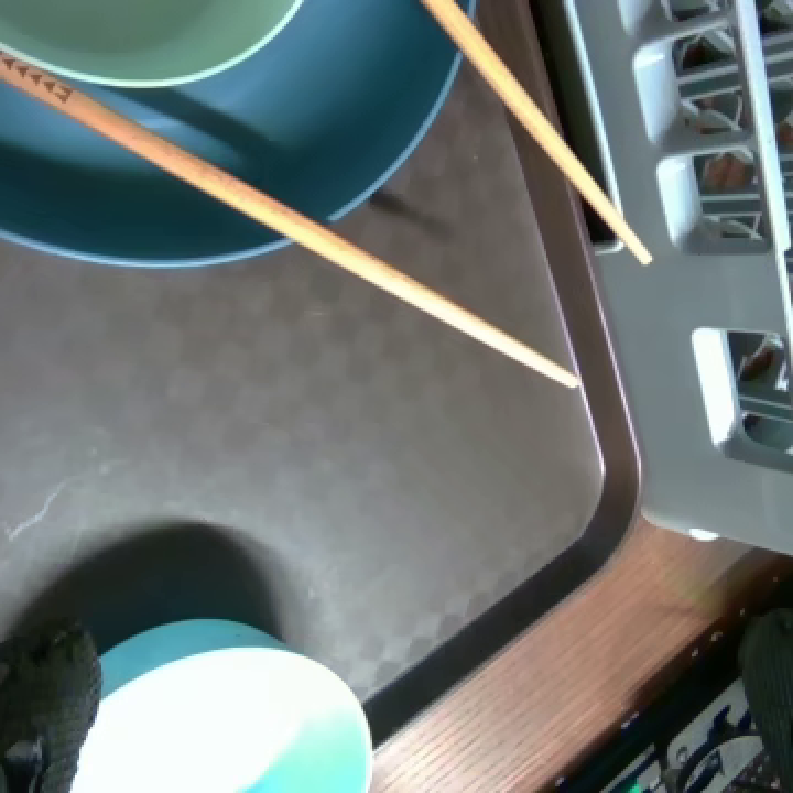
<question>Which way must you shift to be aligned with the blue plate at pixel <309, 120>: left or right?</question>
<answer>left</answer>
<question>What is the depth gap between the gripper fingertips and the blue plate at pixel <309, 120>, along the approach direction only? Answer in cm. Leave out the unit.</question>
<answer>18.4</answer>
